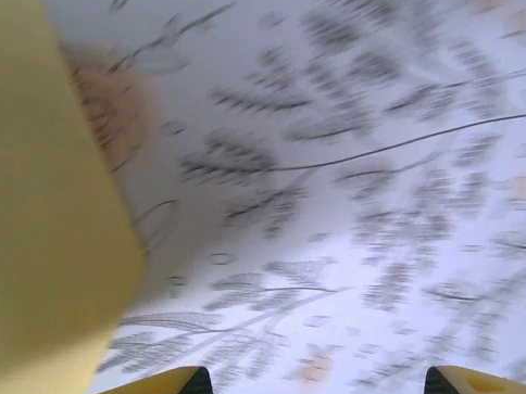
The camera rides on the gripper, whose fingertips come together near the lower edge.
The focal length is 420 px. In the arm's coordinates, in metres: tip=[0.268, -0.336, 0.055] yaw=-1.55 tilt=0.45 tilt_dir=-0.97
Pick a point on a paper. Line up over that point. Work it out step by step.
Paper: pixel (26, 219)
Going straight down, the gripper lands at: (272, 320)
Offset right in the picture ≈ -0.059 m
Offset up in the picture ≈ 0.036 m
Picture right, in the arm's axes = (cos(yaw), sin(yaw)) = (cos(-1.55), sin(-1.55)) = (0.021, -1.000)
Picture up, in the arm's axes = (-sin(yaw), cos(yaw)) = (1.000, 0.021)
Move = offset right × picture right + offset up × picture up = -0.059 × (0.021, -1.000) + 0.036 × (1.000, 0.021) = (0.035, 0.060) m
Goal = tip + move = (0.268, -0.336) + (0.035, 0.060) = (0.303, -0.276) m
Length of the move = √(0.035² + 0.060²) = 0.069 m
Lined up to begin with (within 0.02 m)? 0.069 ≥ 0.02, so no
